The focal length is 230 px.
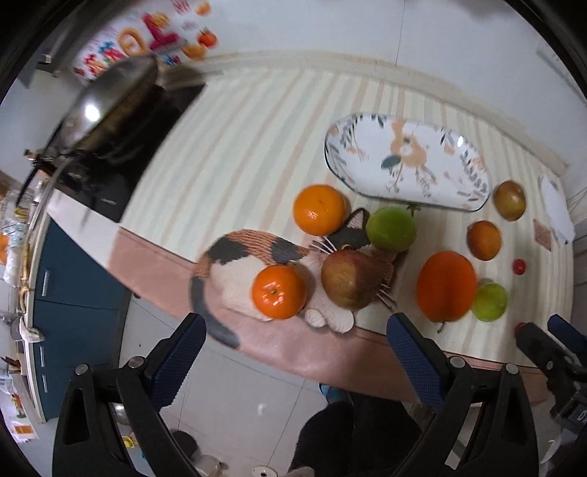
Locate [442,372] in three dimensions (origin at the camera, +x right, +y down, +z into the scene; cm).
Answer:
(5.5, 4.6, 6.2)

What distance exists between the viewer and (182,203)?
0.335m

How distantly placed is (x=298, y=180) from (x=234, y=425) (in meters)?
1.238

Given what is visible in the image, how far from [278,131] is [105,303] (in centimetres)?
132.4

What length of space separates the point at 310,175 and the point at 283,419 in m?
1.116

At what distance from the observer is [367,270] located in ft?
0.699

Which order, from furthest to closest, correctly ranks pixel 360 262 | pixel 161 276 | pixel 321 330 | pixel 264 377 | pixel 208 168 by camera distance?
pixel 264 377 → pixel 208 168 → pixel 161 276 → pixel 321 330 → pixel 360 262

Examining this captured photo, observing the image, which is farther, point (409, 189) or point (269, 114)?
point (269, 114)

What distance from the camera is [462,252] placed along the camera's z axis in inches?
10.02

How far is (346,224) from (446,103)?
0.382m

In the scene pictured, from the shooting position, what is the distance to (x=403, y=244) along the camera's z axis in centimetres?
23.4

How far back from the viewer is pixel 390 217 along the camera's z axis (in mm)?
235

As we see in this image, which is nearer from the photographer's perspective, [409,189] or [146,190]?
[409,189]

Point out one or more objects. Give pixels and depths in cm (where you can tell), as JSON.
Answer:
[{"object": "lid", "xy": [106, 106]}, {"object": "empty oval floral plate", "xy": [407, 161], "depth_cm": 29.3}, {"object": "reddish apple", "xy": [349, 279], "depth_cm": 21.0}, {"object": "cat-shaped mat", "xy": [250, 264], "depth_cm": 29.1}, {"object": "green fruit", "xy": [391, 228], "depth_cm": 23.3}]

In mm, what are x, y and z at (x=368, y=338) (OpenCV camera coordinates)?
(89, 108, 247)

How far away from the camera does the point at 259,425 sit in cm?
88.6

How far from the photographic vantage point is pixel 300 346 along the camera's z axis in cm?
25.5

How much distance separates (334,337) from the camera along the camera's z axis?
0.831 ft
